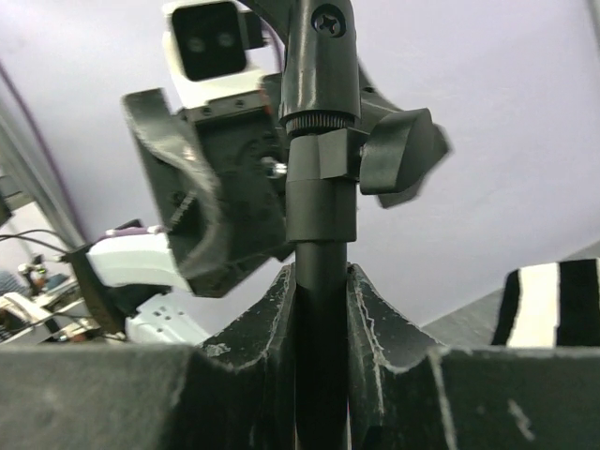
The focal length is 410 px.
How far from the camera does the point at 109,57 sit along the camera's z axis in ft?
2.185

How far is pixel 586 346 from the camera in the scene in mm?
471

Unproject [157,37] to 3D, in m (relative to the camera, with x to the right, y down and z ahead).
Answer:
(-0.228, -0.300, 0.663)

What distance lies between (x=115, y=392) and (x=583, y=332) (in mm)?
612

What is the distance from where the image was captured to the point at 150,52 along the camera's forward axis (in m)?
0.666

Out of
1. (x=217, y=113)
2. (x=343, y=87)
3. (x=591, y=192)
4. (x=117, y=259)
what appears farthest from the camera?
(x=591, y=192)

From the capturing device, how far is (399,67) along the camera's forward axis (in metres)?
0.702

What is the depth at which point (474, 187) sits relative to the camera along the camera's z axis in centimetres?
75.6

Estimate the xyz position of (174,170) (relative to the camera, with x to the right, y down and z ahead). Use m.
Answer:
(-0.062, -0.027, 0.207)

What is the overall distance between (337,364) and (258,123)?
17.0cm

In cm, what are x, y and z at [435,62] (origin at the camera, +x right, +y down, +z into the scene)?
(24.1, -28.9, 70.2)

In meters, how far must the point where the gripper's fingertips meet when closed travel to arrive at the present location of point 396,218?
0.641

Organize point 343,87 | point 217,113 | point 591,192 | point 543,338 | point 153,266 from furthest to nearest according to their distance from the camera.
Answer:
point 591,192
point 543,338
point 153,266
point 217,113
point 343,87

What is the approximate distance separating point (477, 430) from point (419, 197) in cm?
76.2

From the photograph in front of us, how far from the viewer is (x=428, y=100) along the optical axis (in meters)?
0.717

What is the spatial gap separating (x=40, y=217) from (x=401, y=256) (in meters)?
0.635

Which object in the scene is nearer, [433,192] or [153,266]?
[153,266]

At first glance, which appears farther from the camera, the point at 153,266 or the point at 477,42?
the point at 477,42

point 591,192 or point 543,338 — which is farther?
point 591,192

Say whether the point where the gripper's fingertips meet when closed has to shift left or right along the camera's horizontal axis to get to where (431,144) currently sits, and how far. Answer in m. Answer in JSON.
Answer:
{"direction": "right", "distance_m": 0.031}

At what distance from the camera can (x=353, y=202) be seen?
0.397 feet

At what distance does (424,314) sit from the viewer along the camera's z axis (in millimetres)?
812

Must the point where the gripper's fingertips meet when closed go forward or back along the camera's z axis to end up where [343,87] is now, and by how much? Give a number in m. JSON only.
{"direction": "back", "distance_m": 0.030}

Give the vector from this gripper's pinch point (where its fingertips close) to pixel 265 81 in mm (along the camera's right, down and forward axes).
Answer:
(-29, -105, 98)

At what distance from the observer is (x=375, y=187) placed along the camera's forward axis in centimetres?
11.0

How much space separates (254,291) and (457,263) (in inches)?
15.88

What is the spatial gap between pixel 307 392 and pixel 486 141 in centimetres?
74.3
